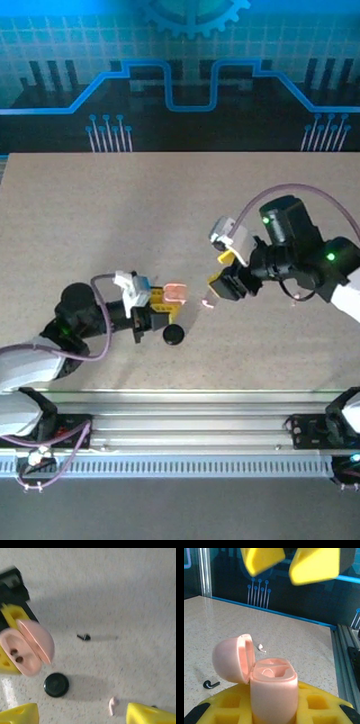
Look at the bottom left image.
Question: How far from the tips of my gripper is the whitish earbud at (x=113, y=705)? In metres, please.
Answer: 0.240 meters

